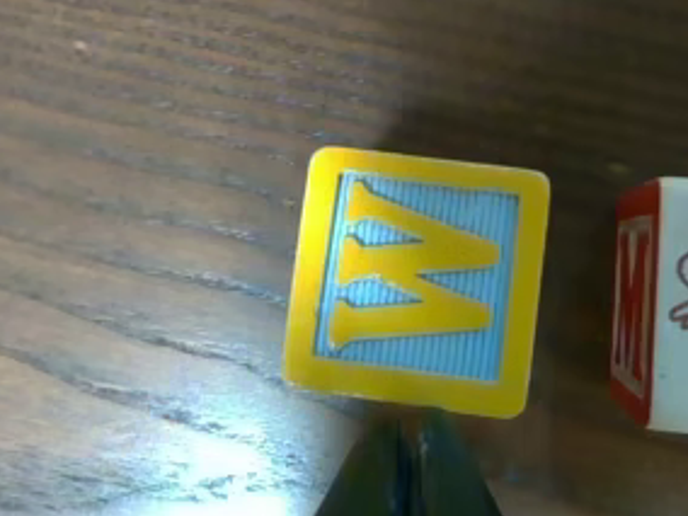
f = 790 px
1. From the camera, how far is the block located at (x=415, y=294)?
9.5 centimeters
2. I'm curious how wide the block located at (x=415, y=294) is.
2.9 centimeters
